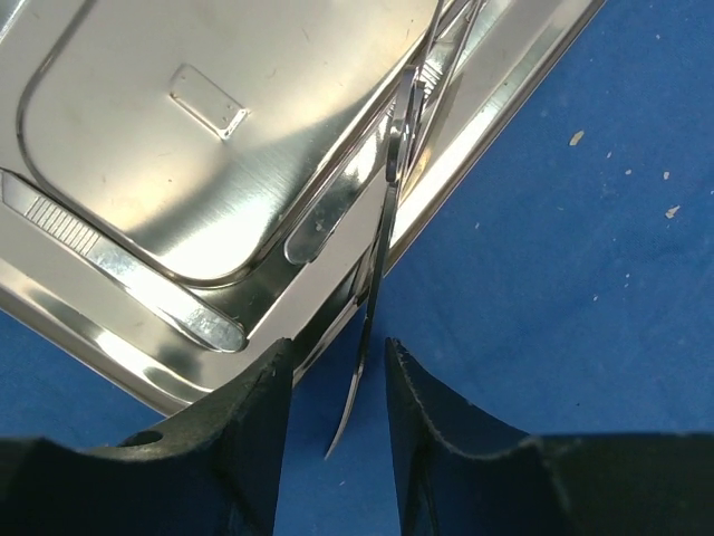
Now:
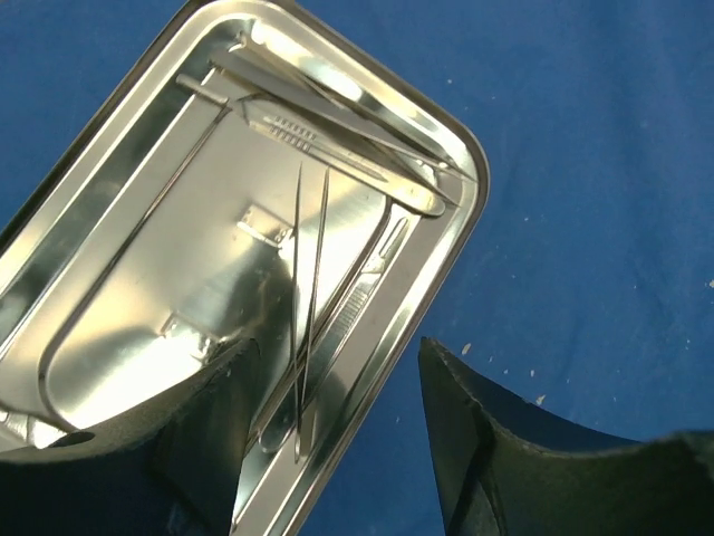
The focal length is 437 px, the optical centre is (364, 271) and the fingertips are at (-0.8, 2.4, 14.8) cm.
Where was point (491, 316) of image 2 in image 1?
[618, 94]
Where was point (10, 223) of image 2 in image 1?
out of view
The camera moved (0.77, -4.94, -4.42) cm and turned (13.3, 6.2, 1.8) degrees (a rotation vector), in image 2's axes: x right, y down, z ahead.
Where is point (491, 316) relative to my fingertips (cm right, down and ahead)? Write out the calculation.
In image 1: (618, 94)
Lens distortion: small
Without the rotation = (618, 94) rotated by (-13.3, -6.2, -1.8) degrees = (541, 204)
Disparity in y = 204 − 316 = -112 px
Pixels from centre = 204 − 271 = -67 px
Depth = (focal length × move down − pixels from centre × move ahead) / disparity = (437 × (-4.94) − (-67) × (-4.42)) / (-112) = (-2158.78 − 296.14) / (-112) = -2454.92 / (-112) = 21.9 cm
Right of the camera = (x − centre x) × depth / focal length = (491 − 364) × 21.9 / 437 = 6.4 cm
Down from the camera = (y − centre y) × depth / focal length = (316 − 271) × 21.9 / 437 = 2.3 cm
Offset = (right, down, depth) − fingertips = (6.4, 2.3, 21.9) − (-0.8, 2.4, 14.8) = (7.2, -0.1, 7.1) cm
Is that point where the fingertips would close? no
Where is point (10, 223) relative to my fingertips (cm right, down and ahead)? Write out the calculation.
In image 1: out of view, so can't triangulate
Depth ≈ 17.2 cm
Right of the camera ≈ -14.2 cm
Down from the camera ≈ -1.9 cm
Offset = (right, down, depth) − fingertips = (-14.2, -1.9, 17.2) − (-0.8, 2.4, 14.8) = (-13.4, -4.3, 2.4) cm
Is that point where the fingertips would close? no
